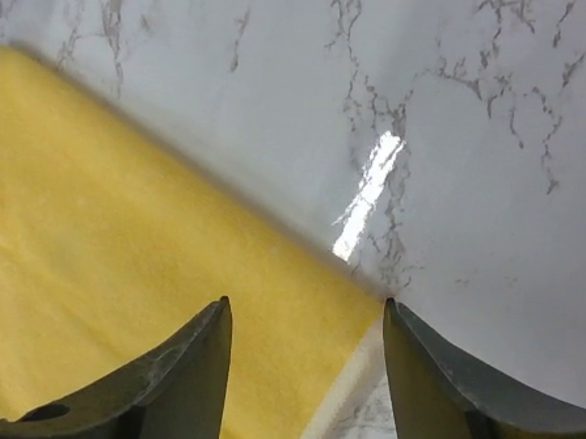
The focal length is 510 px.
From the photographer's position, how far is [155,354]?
0.342 feet

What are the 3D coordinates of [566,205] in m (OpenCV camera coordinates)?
(0.083, -0.004, 0.152)

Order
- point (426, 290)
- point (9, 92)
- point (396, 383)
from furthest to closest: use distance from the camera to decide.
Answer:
point (9, 92)
point (426, 290)
point (396, 383)

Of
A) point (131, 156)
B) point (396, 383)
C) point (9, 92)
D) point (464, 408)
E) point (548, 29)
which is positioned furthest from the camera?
point (9, 92)

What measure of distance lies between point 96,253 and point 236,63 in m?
0.115

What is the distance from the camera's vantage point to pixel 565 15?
14.7 cm

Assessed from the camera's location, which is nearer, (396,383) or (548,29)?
(396,383)

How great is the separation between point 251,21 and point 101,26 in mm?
85

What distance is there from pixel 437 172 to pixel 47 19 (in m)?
0.212

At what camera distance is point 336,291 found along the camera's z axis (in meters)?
0.190

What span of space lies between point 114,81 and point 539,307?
0.205 meters

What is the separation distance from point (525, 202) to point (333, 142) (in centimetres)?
7.0

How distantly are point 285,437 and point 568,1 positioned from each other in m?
0.180

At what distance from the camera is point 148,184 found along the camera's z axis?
8.95 inches

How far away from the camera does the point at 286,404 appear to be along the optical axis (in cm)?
19.9

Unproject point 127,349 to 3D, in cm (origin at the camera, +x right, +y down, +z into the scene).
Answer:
(-8.0, 6.3, 24.8)

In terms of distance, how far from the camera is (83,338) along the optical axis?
0.265m

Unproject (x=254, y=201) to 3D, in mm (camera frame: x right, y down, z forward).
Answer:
(-15, -7, 211)

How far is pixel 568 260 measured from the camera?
0.153m

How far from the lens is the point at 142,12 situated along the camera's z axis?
0.231m

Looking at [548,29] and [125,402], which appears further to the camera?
[548,29]

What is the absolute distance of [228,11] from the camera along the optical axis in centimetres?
20.8

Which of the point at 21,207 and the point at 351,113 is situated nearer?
the point at 351,113
